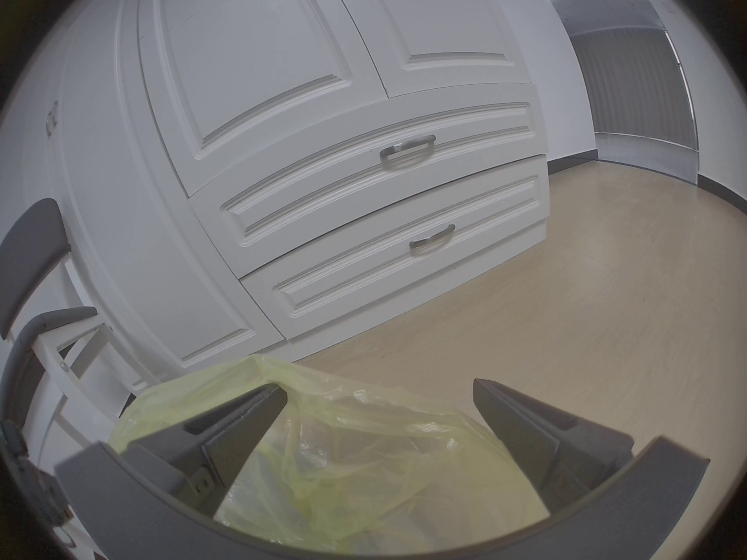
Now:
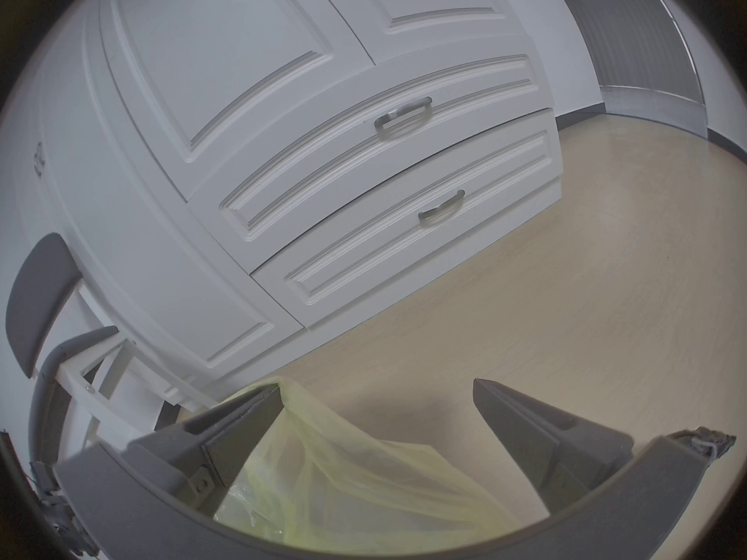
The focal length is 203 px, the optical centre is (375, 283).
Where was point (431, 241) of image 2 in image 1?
[419, 270]
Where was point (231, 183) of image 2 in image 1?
[236, 188]
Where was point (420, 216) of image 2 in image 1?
[411, 244]
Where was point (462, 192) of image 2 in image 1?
[452, 226]
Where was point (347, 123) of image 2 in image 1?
[355, 149]
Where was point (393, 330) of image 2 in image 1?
[374, 351]
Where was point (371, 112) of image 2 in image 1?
[378, 142]
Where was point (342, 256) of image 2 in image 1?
[332, 274]
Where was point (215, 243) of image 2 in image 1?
[209, 243]
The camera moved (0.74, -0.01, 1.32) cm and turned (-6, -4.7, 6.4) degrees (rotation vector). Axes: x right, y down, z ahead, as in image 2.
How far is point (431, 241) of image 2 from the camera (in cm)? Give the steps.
Same point in image 1: (419, 270)
Lens distortion: small
Corrected for the turn = (419, 270) rotated by (6, 4.7, -6.4) degrees = (434, 242)
Disparity in x = 434 - 431 = 3 px, too small to triangulate
Estimated depth: about 41.9 cm
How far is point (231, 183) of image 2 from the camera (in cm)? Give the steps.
Same point in image 1: (236, 188)
Lens distortion: too large to triangulate
Estimated depth: about 27.6 cm
